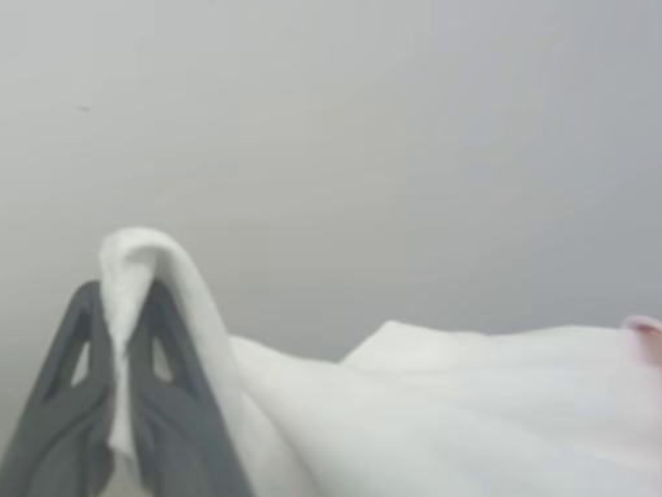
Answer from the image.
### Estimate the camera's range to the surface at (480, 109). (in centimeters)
About 62.0 cm from the camera.

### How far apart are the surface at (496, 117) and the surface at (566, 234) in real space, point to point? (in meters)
Somewhere around 0.166 m.

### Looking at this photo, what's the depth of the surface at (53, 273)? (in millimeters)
Estimated at 529 mm.

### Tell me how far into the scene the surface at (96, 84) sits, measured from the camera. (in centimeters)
That's 47.6 cm.

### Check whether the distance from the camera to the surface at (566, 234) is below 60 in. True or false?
true

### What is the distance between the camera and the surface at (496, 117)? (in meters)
Roughly 0.630 m.

